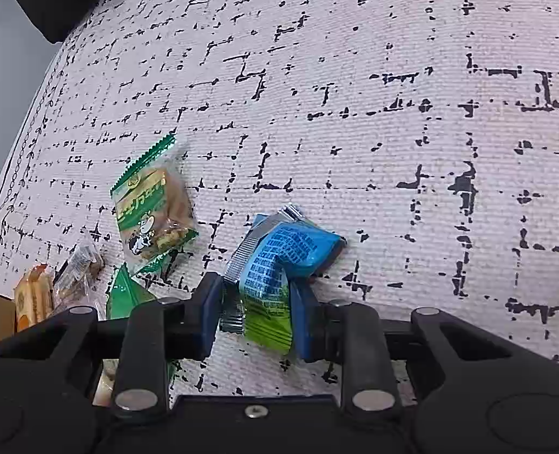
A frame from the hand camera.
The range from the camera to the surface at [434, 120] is 6.3 in.
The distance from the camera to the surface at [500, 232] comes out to 5.3 in.
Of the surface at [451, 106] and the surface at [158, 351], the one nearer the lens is the surface at [158, 351].
